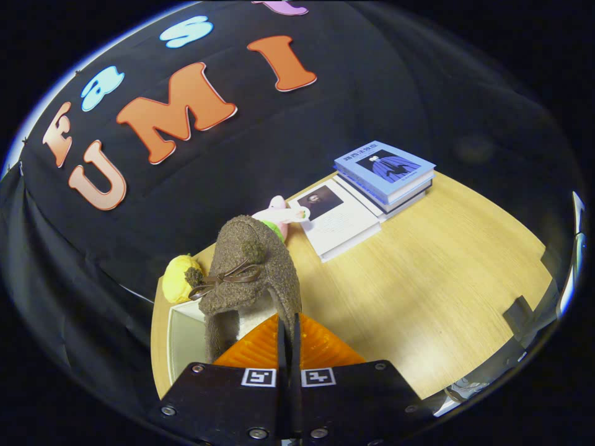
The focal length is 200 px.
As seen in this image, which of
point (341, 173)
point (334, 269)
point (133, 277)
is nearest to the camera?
point (334, 269)

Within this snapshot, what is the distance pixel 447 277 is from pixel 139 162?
0.961 meters

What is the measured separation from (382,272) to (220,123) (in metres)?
0.677

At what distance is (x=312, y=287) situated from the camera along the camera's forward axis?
408mm

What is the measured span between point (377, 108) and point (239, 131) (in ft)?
1.795

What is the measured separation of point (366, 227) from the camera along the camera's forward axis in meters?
0.427

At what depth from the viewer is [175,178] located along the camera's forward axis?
62.5 cm

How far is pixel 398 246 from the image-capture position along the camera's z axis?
39.8 cm

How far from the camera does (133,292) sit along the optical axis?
2.538 feet

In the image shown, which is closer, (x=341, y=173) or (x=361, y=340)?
(x=361, y=340)

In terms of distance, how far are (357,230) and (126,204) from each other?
2.767 feet

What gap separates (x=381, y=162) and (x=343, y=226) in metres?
0.220

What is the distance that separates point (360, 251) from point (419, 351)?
27.4 cm

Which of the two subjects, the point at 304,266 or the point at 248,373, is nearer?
the point at 248,373

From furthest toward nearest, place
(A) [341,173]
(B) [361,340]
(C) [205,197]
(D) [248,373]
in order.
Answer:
(C) [205,197] → (A) [341,173] → (B) [361,340] → (D) [248,373]

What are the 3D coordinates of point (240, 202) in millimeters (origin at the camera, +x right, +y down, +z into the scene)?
(-217, -93, 755)

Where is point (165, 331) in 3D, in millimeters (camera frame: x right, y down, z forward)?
(-441, 413, 481)

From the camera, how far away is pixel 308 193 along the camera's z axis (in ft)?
2.051

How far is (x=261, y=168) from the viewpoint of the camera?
0.699 metres

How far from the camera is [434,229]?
0.381m

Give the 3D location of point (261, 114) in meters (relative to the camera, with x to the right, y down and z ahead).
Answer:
(-0.115, -0.421, 0.584)

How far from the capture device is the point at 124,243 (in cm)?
68.2

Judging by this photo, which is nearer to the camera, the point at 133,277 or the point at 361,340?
the point at 361,340
